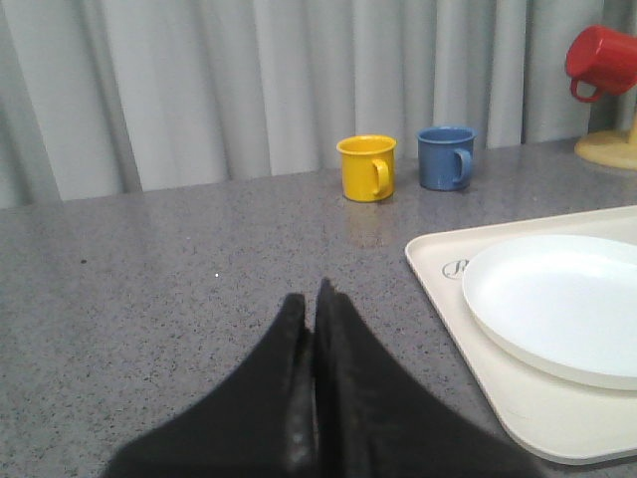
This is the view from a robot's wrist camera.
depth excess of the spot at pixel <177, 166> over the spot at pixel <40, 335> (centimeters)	31.1
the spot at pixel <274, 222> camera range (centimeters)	60.6
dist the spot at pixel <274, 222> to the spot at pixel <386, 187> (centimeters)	15.0
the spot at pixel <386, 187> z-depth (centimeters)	62.5
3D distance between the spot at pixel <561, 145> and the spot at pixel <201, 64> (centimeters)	55.8
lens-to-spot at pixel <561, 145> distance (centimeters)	76.7
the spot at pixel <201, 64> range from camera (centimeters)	68.6
